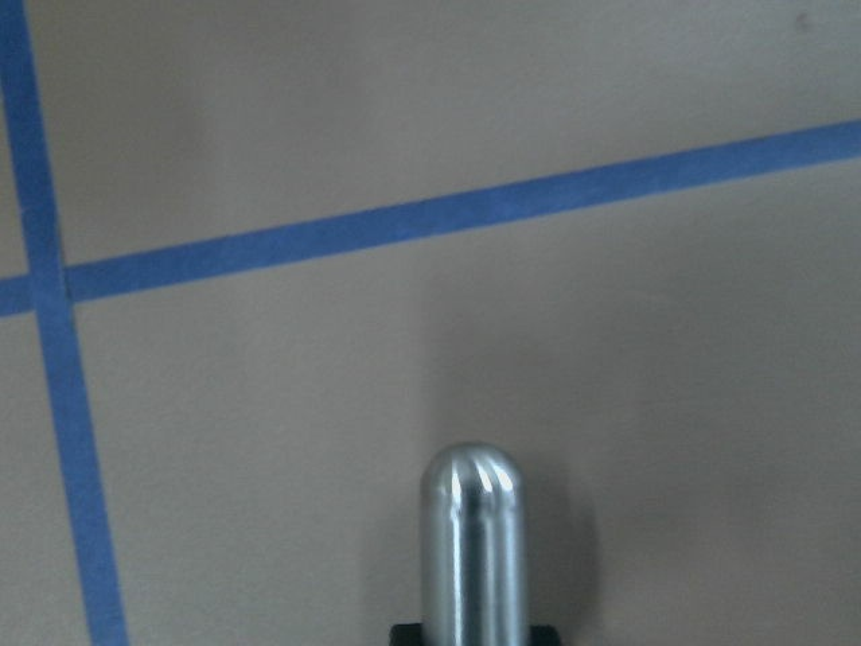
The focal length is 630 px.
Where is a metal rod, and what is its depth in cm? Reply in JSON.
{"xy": [474, 541], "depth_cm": 13.9}
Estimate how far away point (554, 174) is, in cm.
16.4
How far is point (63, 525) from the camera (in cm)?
16.3
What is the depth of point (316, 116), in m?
0.164
